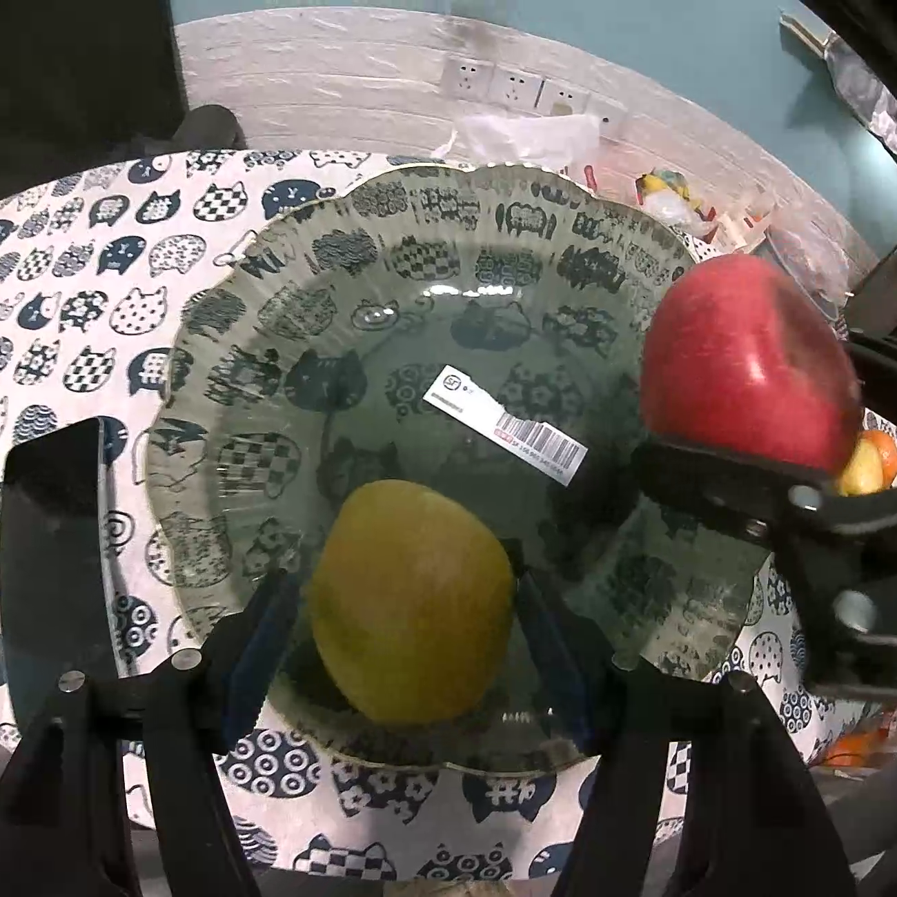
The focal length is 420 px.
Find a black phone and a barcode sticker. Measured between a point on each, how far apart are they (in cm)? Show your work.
Black phone: pixel (52, 553), depth ≈ 14.6 cm
Barcode sticker: pixel (504, 425), depth ≈ 18.4 cm
Difference in the image plane ≈ 21.9 cm
Depth difference = 18.4 − 14.6 = 3.8 cm
Total distance = √(difference in the image plane² + depth difference²) = √(21.9² + 3.8²) = 22.2 cm
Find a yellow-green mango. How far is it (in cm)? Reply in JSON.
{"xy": [411, 601], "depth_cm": 10.6}
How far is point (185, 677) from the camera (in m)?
0.066
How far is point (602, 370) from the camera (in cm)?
18.8
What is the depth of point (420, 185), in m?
0.177
